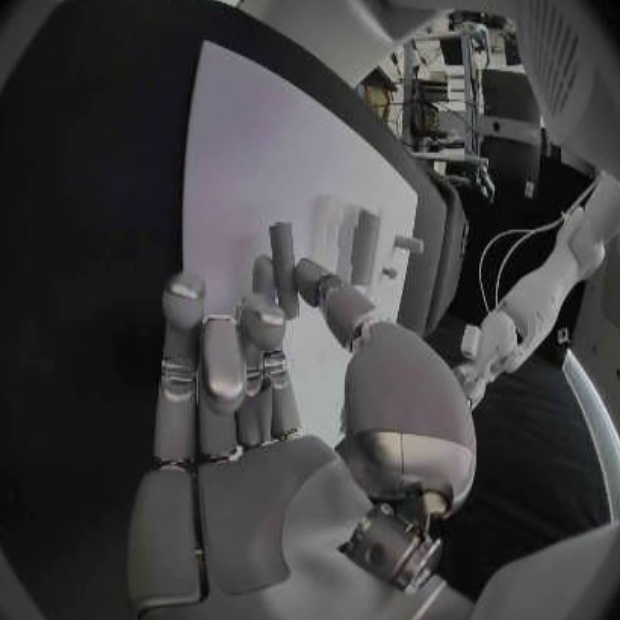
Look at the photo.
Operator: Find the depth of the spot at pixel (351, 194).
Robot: 0.198m.
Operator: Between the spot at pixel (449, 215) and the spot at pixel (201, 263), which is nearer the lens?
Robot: The spot at pixel (201, 263).
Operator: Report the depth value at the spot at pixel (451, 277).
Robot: 1.210m.
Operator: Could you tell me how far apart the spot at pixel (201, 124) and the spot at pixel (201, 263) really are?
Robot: 0.069m.
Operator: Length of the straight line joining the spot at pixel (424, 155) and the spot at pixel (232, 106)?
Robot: 1.206m.
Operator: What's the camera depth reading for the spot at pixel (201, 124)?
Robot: 0.091m.
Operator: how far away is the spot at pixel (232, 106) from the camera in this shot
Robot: 0.099m.
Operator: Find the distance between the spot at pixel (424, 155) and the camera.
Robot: 0.908m.
